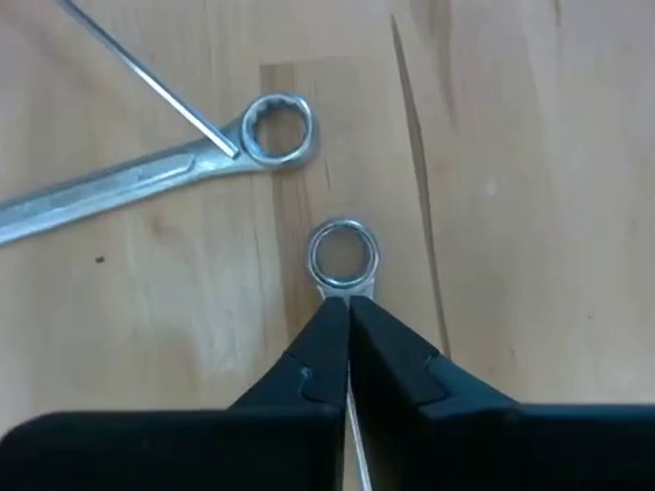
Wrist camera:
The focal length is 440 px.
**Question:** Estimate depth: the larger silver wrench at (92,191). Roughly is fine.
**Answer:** The distance from the camera to the larger silver wrench at (92,191) is 122mm.

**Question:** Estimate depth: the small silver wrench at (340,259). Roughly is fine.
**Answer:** The distance from the camera to the small silver wrench at (340,259) is 130mm.

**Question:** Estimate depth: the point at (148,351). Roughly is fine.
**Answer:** The distance from the camera to the point at (148,351) is 123mm.

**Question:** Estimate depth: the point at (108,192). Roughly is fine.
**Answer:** The distance from the camera to the point at (108,192) is 123mm.

